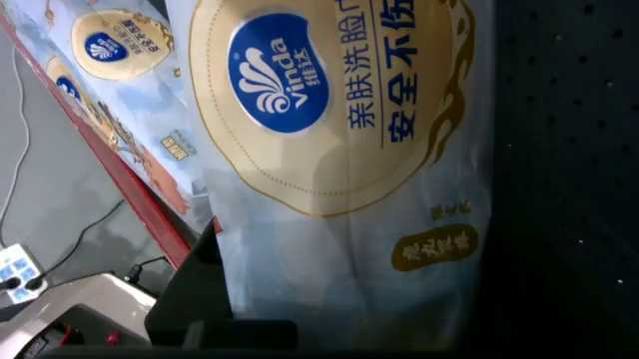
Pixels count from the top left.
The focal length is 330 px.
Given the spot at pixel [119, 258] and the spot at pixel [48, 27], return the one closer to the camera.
the spot at pixel [48, 27]

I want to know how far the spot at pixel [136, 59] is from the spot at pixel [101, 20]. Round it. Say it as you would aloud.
three centimetres

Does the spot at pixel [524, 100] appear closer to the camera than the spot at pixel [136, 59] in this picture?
no

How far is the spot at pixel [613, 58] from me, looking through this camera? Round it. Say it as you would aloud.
twenty-two centimetres

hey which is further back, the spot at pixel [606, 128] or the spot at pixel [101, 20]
the spot at pixel [606, 128]

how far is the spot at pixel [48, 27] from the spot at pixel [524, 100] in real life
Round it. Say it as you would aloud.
thirty-five centimetres

